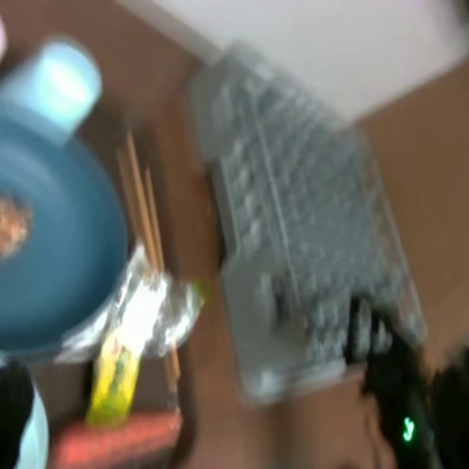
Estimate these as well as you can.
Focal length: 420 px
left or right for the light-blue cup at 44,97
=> Left.
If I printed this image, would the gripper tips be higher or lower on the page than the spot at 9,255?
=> Lower.
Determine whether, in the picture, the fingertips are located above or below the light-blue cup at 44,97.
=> Below.
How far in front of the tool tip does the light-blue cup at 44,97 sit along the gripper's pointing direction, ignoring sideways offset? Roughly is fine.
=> 30 centimetres.
